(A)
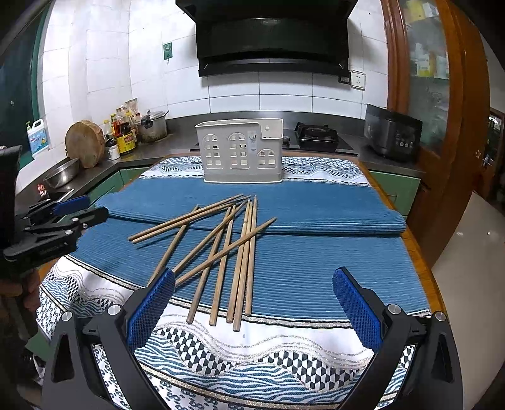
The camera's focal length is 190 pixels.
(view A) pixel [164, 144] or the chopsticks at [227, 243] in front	The chopsticks at [227, 243].
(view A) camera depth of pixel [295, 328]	18.3 centimeters.
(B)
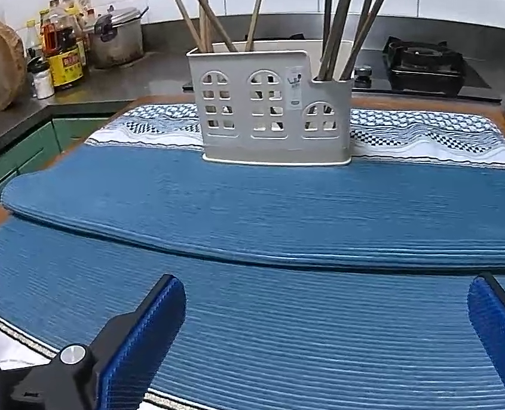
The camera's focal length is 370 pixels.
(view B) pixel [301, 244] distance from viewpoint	32.8 centimeters.
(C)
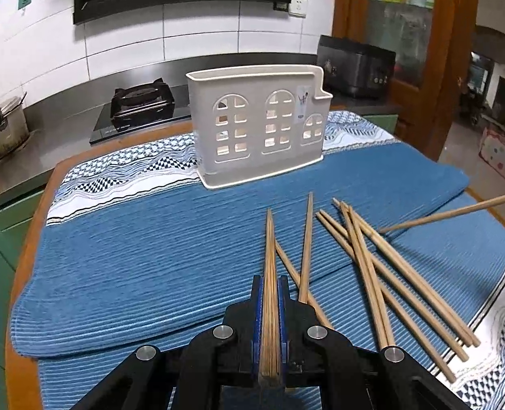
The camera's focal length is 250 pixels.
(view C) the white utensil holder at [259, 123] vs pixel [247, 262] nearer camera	Pixel [247, 262].
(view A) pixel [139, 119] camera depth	110.8 centimeters.
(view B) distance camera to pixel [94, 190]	44.9 centimeters.
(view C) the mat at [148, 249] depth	24.2 centimeters.
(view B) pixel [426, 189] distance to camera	37.4 centimeters.
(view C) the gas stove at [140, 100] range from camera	67.6 centimeters.
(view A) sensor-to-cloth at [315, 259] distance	26.5 centimeters.
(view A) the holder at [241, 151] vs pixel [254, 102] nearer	The holder at [241, 151].
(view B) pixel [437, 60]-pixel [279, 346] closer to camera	Pixel [279, 346].
